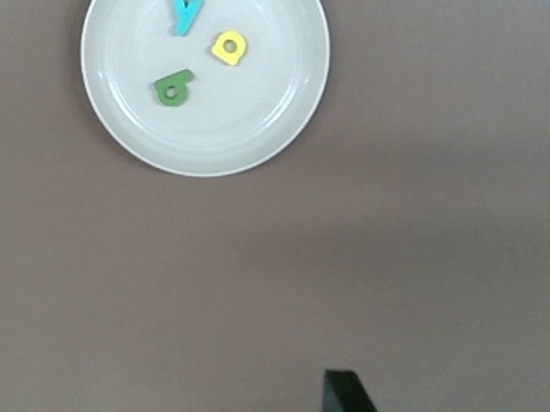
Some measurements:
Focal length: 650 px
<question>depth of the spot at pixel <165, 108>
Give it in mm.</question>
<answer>526 millimetres</answer>
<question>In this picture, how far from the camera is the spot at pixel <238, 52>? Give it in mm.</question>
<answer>519 millimetres</answer>
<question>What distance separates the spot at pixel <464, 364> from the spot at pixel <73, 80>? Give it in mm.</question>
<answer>452 millimetres</answer>
